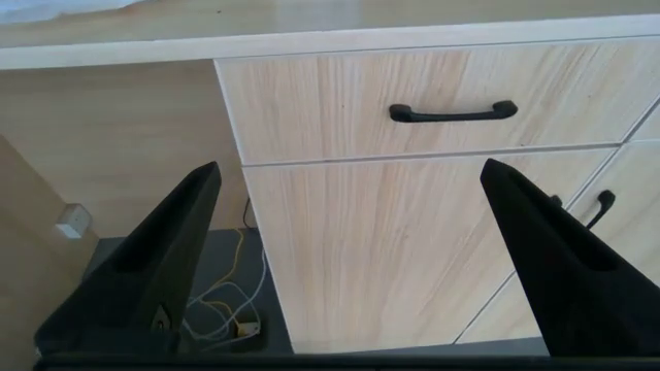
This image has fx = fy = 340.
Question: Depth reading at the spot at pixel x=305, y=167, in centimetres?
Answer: roughly 37.3 cm

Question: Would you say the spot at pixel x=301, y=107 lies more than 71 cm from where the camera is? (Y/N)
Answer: N

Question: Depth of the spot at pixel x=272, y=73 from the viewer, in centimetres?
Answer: roughly 28.8 cm

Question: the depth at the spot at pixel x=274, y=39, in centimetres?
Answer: roughly 26.1 cm

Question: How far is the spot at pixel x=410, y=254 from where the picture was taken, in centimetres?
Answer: roughly 57.1 cm

